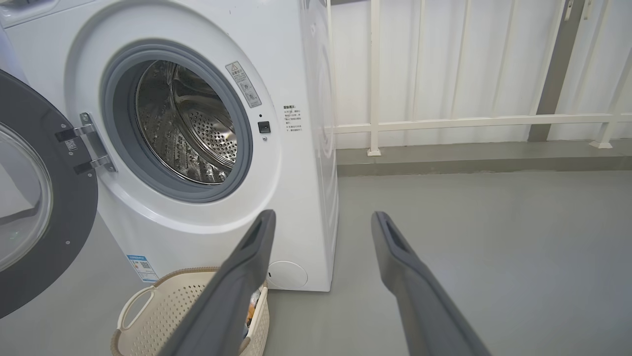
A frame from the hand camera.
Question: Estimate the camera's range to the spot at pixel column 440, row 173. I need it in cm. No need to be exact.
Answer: It's roughly 123 cm from the lens.

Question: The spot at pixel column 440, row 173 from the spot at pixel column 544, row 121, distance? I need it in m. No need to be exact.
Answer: About 0.53 m.

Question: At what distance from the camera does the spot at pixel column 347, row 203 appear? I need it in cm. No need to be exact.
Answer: The camera is 107 cm from the spot at pixel column 347, row 203.

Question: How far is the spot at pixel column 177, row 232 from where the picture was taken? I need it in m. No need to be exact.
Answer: I'd estimate 0.60 m.

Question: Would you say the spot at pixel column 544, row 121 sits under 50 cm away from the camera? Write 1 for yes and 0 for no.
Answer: 0

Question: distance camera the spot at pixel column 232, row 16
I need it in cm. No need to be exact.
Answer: About 38 cm.

